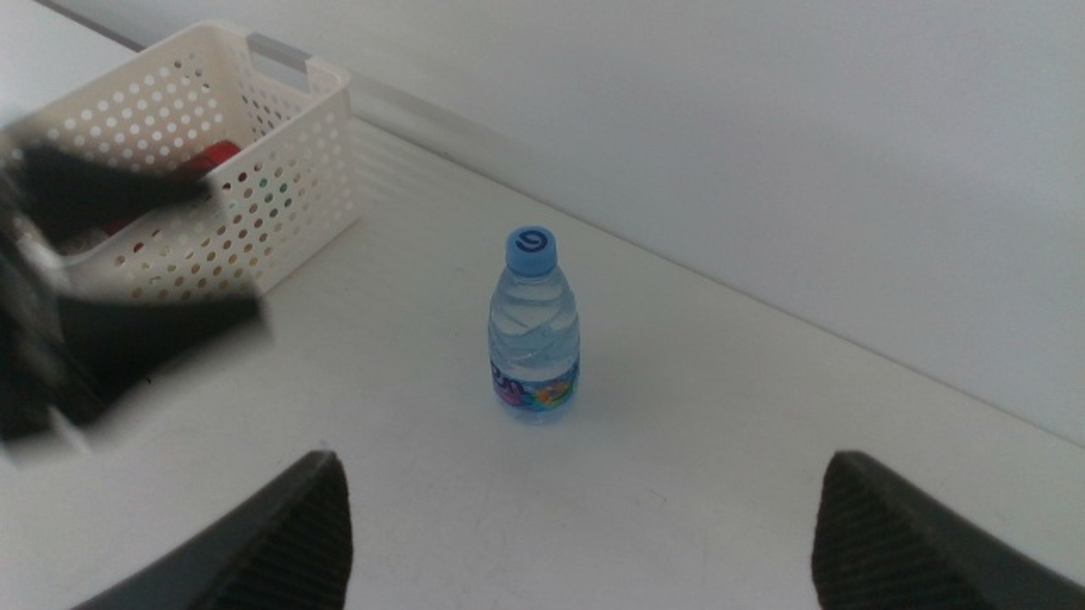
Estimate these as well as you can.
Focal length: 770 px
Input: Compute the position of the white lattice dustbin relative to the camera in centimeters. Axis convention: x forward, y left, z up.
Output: 58.5, 21.8, 8.8
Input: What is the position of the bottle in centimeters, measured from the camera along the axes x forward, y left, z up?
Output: 49.7, 0.5, -1.5
